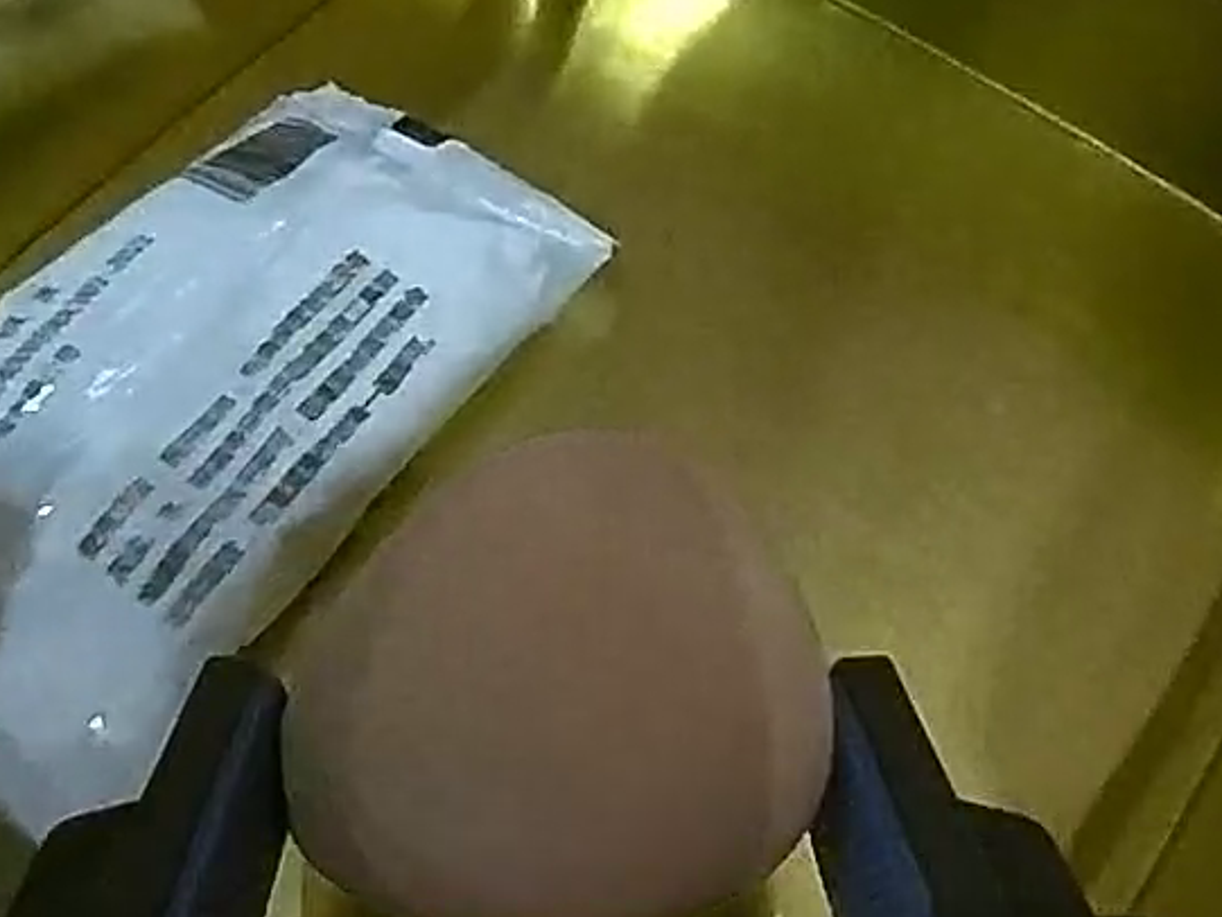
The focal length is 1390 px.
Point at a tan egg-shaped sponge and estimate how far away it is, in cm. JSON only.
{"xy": [559, 714], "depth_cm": 10.1}
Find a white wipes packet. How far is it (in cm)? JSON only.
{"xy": [184, 407], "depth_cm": 16.3}
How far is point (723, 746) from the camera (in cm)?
10.0
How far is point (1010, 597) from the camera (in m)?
0.169
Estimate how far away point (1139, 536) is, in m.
0.172
